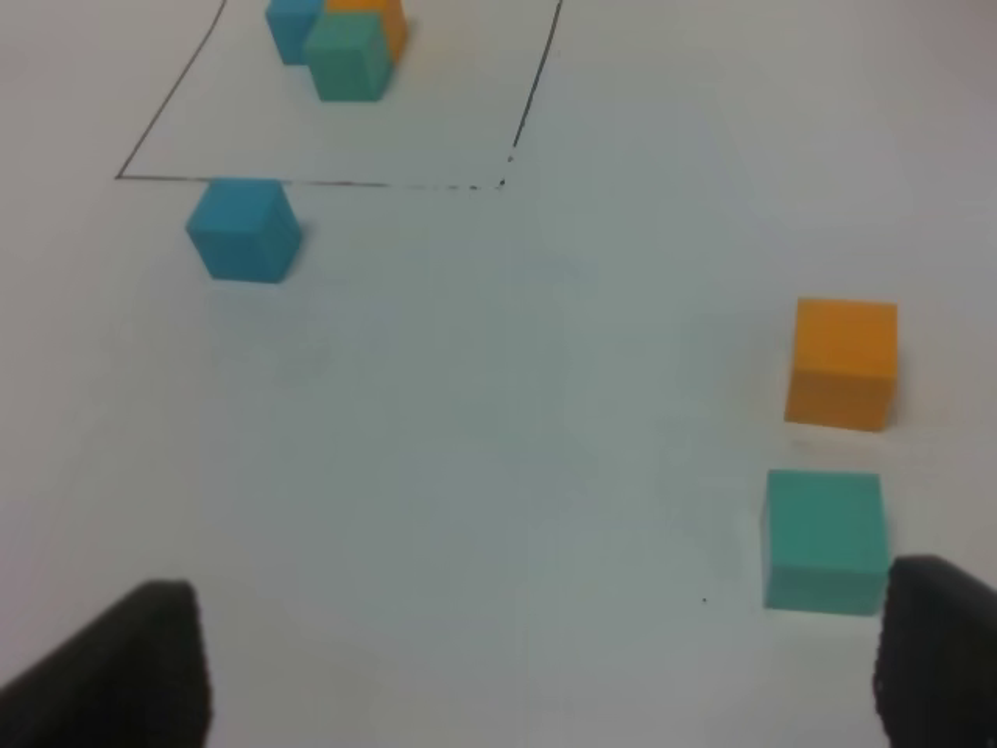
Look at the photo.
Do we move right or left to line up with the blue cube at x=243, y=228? left
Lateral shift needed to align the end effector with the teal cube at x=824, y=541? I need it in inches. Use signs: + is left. -4.7
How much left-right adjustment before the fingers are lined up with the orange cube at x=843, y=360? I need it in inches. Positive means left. -5.7
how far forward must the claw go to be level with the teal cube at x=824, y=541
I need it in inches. 7.6
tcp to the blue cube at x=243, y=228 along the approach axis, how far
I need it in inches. 14.8
